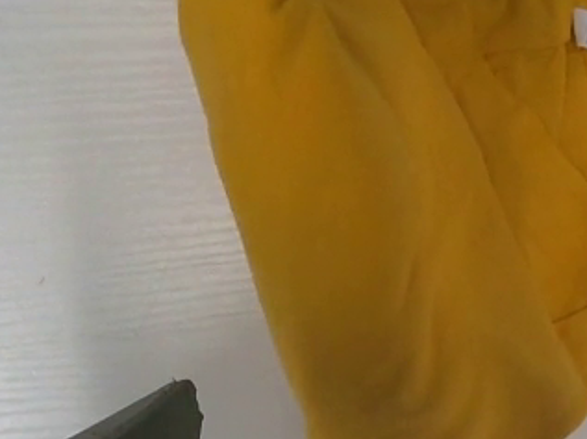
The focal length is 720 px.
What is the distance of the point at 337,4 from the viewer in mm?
218

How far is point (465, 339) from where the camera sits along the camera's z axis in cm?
20.3

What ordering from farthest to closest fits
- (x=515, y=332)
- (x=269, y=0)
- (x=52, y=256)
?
1. (x=52, y=256)
2. (x=515, y=332)
3. (x=269, y=0)

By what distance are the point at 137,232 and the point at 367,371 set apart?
0.108 metres

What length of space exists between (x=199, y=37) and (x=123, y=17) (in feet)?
0.285

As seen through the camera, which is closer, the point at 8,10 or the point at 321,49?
the point at 321,49

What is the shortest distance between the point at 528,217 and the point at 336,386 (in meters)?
0.117

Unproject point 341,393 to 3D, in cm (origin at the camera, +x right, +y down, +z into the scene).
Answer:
(1.3, 4.6, 18.9)

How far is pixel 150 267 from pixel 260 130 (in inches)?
3.67

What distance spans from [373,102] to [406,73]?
0.034 m

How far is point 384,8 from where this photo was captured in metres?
0.235

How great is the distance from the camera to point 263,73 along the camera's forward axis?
185 mm

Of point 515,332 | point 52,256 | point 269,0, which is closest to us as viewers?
point 269,0

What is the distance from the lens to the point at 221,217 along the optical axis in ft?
0.864

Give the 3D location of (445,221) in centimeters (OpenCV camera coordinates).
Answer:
(4.7, 0.0, 21.9)

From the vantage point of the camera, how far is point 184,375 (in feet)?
0.839

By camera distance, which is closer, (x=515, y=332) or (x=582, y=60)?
(x=515, y=332)

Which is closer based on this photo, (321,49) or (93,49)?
(321,49)

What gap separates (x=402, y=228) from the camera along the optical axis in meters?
0.191

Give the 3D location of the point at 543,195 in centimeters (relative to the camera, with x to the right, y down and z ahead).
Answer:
(9.4, -1.0, 26.4)

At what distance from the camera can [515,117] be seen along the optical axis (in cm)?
26.7

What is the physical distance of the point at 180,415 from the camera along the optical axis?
14.1 centimetres

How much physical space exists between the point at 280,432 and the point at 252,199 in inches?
4.10
